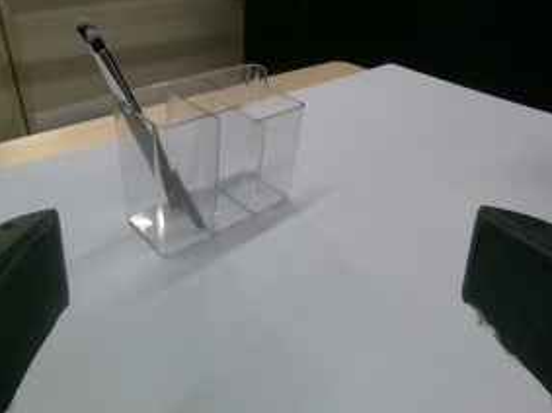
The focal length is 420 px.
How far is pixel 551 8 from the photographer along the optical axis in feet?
3.208

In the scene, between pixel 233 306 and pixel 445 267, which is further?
pixel 445 267

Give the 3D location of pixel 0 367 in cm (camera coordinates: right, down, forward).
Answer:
(-4.3, 2.6, 6.2)

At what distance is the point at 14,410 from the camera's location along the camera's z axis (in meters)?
0.191

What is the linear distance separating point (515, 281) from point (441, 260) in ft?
0.829

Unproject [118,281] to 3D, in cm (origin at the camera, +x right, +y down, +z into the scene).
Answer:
(-10.3, 4.9, 26.5)

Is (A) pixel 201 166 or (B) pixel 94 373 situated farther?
(A) pixel 201 166

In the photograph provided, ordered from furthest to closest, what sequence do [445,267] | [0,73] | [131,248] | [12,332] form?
1. [0,73]
2. [445,267]
3. [131,248]
4. [12,332]

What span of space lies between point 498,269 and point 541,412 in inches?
7.68

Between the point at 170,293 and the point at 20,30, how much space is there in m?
1.341

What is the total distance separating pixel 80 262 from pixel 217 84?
6.44 inches

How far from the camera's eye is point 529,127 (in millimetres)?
542

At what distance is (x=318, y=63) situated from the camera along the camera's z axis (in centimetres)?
157.1

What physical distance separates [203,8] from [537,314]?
1.832 metres

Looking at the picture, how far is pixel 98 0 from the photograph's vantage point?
1349mm

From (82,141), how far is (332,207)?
287 millimetres

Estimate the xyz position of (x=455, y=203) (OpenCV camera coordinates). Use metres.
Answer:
(0.154, -0.003, 0.389)

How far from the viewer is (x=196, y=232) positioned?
0.296m

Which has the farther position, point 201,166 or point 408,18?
point 408,18

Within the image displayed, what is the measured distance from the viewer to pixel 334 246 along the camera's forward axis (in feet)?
1.056

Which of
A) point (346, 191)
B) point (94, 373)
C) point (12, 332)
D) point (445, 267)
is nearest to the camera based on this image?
point (12, 332)

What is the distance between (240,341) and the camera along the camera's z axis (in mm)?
242

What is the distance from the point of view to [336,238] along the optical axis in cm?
32.9
